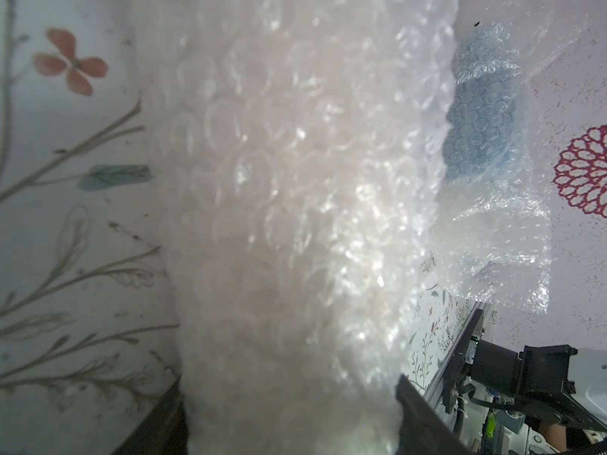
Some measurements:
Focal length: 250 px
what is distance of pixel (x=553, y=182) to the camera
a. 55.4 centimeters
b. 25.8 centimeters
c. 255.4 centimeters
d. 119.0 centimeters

a

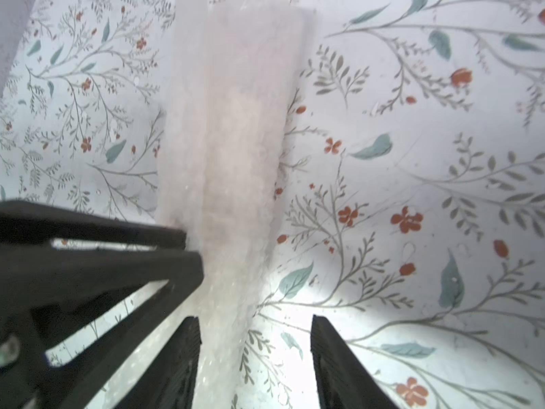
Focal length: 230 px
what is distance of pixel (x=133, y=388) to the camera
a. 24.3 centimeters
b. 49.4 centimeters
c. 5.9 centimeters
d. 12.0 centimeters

c

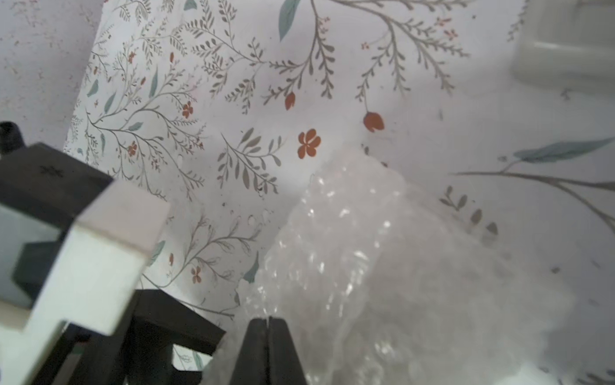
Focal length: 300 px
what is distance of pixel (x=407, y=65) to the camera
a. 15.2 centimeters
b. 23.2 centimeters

a

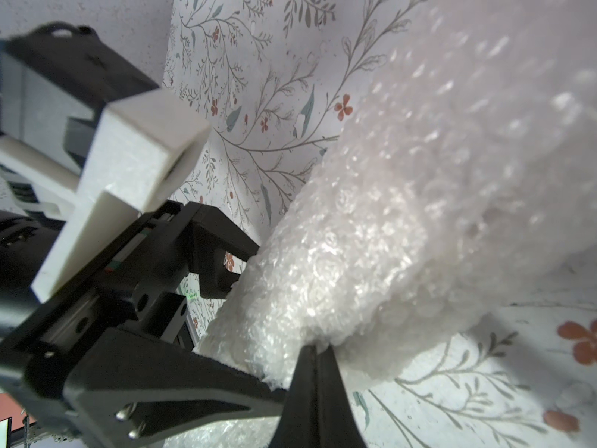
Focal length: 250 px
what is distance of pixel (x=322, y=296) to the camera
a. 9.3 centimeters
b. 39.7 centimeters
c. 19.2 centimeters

a

